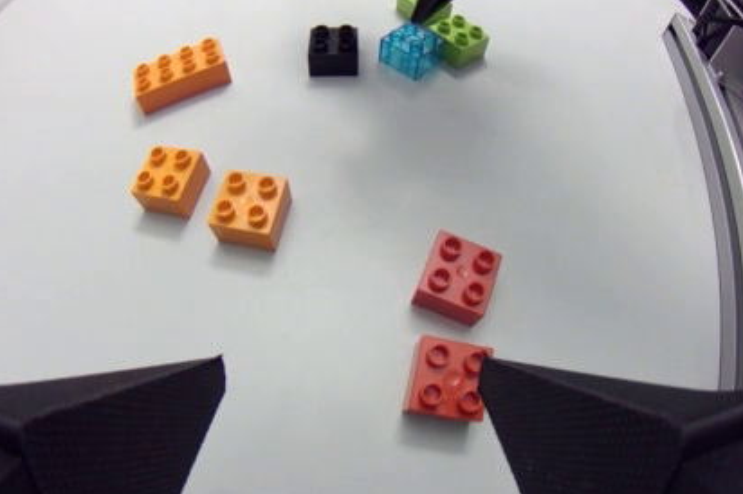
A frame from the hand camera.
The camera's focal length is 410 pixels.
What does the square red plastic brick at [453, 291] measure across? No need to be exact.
31 mm
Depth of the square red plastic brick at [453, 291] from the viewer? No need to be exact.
170 mm
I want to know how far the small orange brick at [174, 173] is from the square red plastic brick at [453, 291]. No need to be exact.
145 mm
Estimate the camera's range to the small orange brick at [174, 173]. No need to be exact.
189 mm
